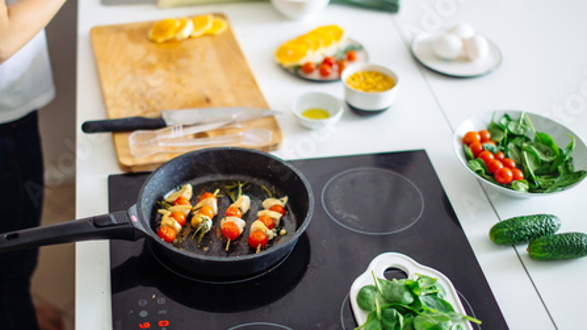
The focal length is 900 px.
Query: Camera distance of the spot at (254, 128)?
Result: Measured from the camera, the spot at (254, 128) is 147.6 cm away.
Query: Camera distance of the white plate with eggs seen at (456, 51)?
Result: Measured from the camera, the white plate with eggs seen at (456, 51) is 162.6 cm away.
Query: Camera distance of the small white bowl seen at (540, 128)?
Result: Measured from the camera, the small white bowl seen at (540, 128) is 145.2 cm away.
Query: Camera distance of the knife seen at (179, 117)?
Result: Measured from the camera, the knife seen at (179, 117) is 146.2 cm away.
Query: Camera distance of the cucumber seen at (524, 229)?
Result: Measured from the camera, the cucumber seen at (524, 229) is 130.5 cm away.
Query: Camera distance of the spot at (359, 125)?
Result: Measured from the camera, the spot at (359, 125) is 151.4 cm away.
